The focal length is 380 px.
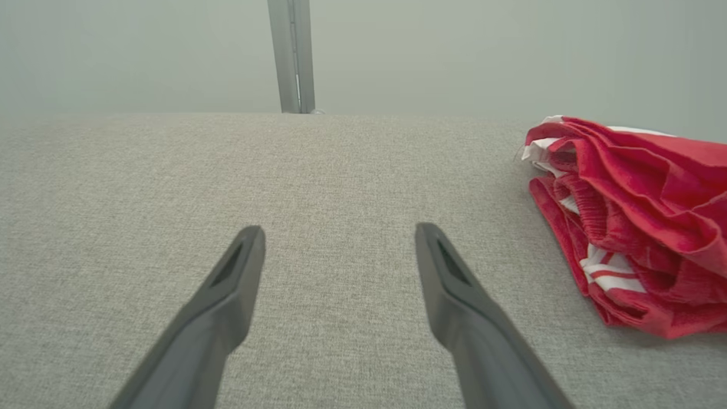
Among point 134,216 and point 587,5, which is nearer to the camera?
point 134,216

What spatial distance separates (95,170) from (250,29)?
480mm

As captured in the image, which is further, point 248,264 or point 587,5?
point 587,5

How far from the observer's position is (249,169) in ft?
1.07

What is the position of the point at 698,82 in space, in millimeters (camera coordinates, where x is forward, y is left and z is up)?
(726, -611, 223)

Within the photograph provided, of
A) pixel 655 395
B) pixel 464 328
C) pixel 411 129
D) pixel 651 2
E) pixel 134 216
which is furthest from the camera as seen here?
pixel 651 2

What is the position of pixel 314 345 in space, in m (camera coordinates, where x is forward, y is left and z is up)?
(0.198, 0.026, -0.075)

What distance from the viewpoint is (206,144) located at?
372mm

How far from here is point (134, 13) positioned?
0.68 metres

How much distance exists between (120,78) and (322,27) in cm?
44.8

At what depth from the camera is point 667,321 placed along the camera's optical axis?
0.632ft

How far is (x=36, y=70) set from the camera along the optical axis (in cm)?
74.5

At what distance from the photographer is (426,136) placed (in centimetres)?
39.7

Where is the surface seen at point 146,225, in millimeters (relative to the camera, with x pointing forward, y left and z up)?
(262, 158, -15)

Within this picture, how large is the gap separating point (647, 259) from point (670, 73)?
0.71m

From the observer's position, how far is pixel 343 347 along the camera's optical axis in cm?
19.8

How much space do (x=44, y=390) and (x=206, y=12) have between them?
2.278 feet

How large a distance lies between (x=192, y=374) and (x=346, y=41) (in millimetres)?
735

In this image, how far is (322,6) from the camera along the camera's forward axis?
0.68 meters

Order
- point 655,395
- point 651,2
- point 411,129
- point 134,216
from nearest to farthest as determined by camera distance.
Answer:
point 655,395 < point 134,216 < point 411,129 < point 651,2

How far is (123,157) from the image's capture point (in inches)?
13.60

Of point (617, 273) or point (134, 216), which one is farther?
point (134, 216)

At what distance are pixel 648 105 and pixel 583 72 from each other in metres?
0.15
